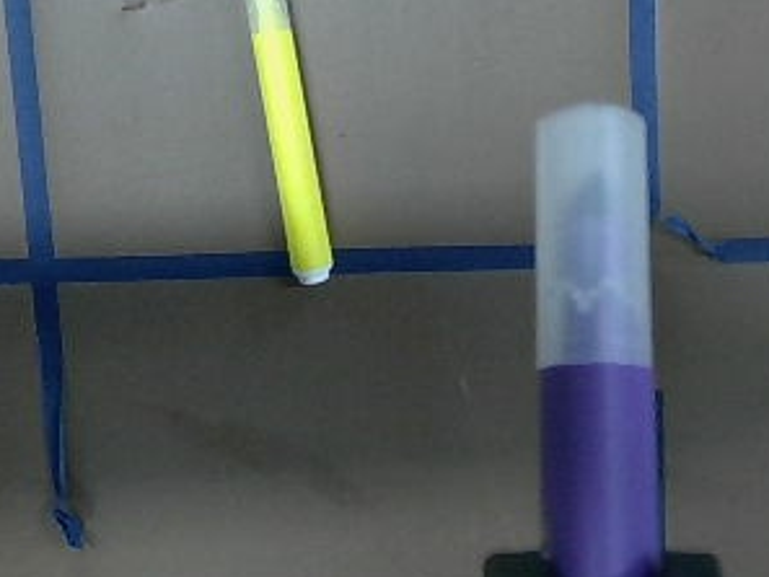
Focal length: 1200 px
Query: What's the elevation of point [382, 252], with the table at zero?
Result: 0.0 centimetres
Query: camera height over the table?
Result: 46.1 centimetres
